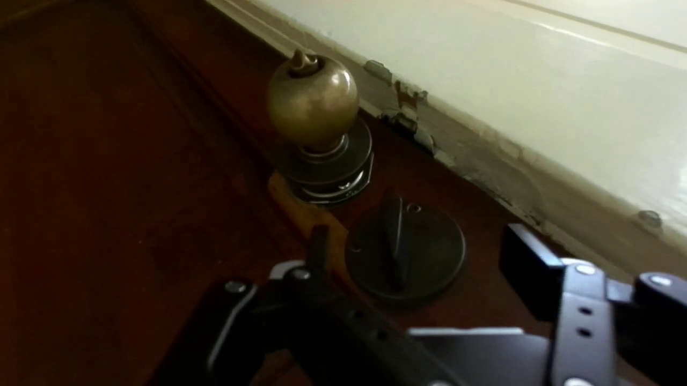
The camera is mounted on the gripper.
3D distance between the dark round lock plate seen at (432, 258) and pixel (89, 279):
9 inches.
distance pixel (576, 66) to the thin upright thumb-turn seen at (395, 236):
6 inches.
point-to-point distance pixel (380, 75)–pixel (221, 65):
8 inches.
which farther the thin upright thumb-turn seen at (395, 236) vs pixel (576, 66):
Pixel (576, 66).
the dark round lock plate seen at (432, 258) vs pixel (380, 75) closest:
The dark round lock plate seen at (432, 258).
